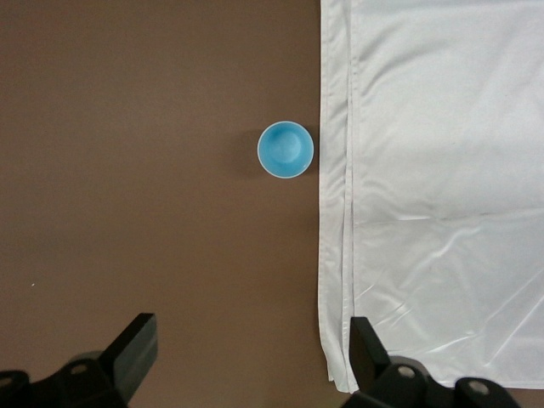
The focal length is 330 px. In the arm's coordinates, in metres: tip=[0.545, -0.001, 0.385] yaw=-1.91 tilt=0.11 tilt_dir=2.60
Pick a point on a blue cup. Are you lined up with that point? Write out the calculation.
Blue cup: pixel (286, 144)
Spot straight below the gripper: (273, 199)
Gap right in the picture ≈ 0.022 m
Gap up in the picture ≈ 0.089 m
Picture right, in the arm's axes = (cos(yaw), sin(yaw)) = (cos(-1.91), sin(-1.91)) = (-0.333, -0.943)
Picture up, in the arm's axes = (-sin(yaw), cos(yaw)) = (0.943, -0.333)
Move = gap right × picture right + gap up × picture up = 0.022 × (-0.333, -0.943) + 0.089 × (0.943, -0.333) = (0.077, -0.050) m
New position = tip + move = (0.545, -0.001) + (0.077, -0.050) = (0.622, -0.051) m
Length of the move = √(0.077² + (-0.050)²) = 0.092 m
Lined up (within 0.02 m)? 0.092 ≥ 0.02, so no
